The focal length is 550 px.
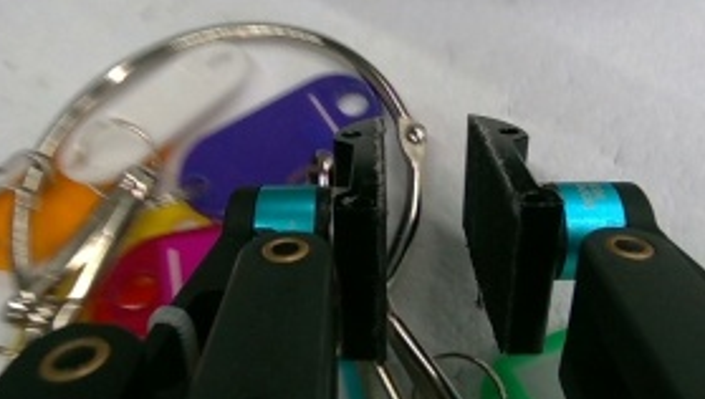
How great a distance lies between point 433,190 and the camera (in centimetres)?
11.6

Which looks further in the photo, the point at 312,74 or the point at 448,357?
the point at 312,74

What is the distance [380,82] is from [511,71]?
3.1 centimetres

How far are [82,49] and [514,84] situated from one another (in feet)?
0.36

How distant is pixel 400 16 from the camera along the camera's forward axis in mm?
136

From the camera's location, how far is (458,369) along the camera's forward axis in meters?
0.10

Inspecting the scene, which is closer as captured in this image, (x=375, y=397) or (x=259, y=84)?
(x=375, y=397)

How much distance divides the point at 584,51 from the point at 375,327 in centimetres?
8.6

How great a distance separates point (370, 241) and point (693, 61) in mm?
94

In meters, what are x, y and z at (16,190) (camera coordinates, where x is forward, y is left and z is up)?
(0.129, 0.077, 0.002)

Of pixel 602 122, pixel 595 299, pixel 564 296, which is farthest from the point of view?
pixel 602 122

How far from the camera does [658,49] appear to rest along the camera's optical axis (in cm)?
12.2

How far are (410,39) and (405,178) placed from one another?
0.04 m

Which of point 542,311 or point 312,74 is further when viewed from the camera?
point 312,74

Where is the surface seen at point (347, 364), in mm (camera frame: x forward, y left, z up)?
(103, 1, -31)

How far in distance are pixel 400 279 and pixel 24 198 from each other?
0.287 feet

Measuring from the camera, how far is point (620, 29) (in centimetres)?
12.6

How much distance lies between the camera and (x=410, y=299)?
0.11 m

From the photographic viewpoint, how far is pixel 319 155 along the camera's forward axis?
11.2 centimetres

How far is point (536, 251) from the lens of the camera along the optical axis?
0.244 feet

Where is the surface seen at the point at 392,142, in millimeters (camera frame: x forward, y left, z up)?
(122, -9, 13)

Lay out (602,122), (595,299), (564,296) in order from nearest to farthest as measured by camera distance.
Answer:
(595,299)
(564,296)
(602,122)

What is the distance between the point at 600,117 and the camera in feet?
0.39
